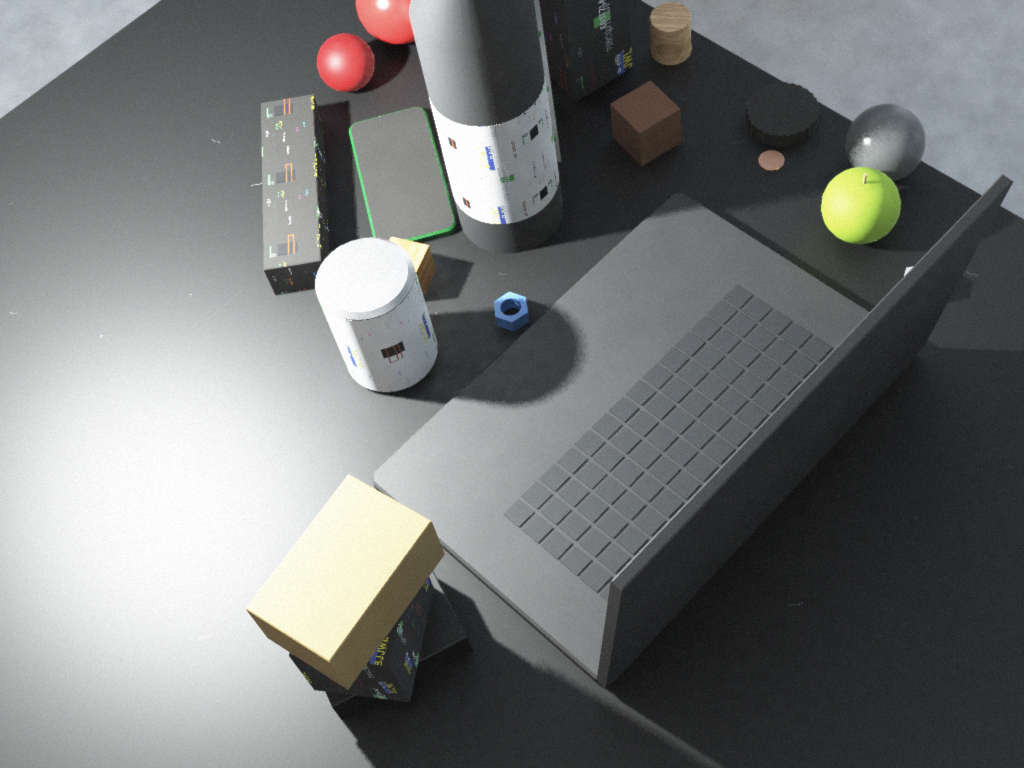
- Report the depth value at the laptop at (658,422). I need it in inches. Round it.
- 40 inches
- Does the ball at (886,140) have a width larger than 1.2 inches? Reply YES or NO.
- YES
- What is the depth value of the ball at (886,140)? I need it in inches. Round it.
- 42 inches
